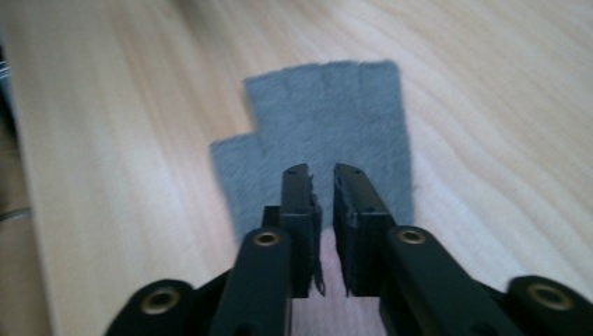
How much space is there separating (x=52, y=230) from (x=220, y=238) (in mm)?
101

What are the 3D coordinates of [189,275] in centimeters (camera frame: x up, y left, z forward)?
(-5.5, 5.5, 15.5)

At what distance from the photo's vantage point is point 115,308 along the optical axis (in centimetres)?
15.3

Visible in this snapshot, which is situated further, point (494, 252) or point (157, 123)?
point (157, 123)

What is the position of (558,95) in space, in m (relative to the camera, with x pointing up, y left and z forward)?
(0.040, -0.148, 0.170)

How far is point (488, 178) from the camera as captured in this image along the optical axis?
15.7 centimetres

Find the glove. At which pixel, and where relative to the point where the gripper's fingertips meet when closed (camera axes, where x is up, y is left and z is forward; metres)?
(325, 126), offset (0.030, -0.008, 0.058)

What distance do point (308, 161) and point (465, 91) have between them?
10.2 cm

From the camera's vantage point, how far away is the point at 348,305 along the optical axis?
142 millimetres

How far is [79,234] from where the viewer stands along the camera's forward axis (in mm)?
171

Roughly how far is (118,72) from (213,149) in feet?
0.330

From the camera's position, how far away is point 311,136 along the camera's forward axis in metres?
0.170

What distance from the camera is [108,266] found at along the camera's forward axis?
0.162 m

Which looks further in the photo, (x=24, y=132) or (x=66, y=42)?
(x=66, y=42)

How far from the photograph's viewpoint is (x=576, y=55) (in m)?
0.178

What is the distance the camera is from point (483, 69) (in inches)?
7.13

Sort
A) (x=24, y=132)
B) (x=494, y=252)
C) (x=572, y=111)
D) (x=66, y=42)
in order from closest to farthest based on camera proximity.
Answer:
1. (x=494, y=252)
2. (x=572, y=111)
3. (x=24, y=132)
4. (x=66, y=42)

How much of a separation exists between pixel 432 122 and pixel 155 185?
16.3 centimetres
